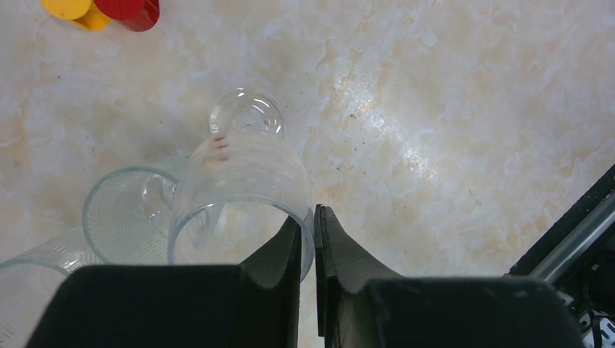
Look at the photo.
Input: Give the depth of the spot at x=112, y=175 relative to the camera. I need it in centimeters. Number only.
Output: 17.9
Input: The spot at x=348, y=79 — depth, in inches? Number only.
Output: 11.6
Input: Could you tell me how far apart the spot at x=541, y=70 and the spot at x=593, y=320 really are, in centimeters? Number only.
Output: 28.8
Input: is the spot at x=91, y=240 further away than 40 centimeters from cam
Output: Nope.
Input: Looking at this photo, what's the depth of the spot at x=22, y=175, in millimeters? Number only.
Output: 278
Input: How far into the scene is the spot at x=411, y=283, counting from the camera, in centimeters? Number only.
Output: 3.3
